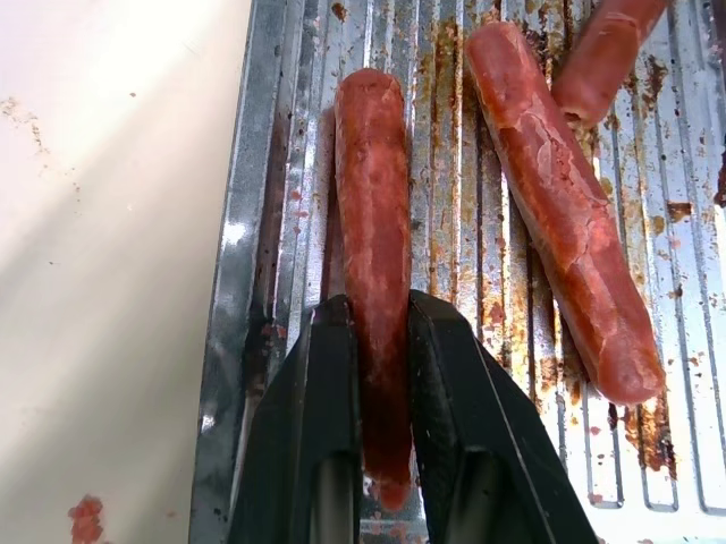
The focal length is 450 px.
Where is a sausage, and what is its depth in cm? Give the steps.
Location: (560, 198)
Opposite edges: (487, 24), (644, 399)
Size in pixels = √((644 - 487)² + (399 - 24)²) = 407 px
Actual size ≈ 9.2 cm
Depth = focal length × actual size / size in pixels = 450 × 9.2 / 407 = 10.2 cm
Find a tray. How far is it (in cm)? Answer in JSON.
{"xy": [647, 465], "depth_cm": 10.2}
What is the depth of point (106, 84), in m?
0.118
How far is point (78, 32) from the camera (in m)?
0.121
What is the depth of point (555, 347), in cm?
10.5
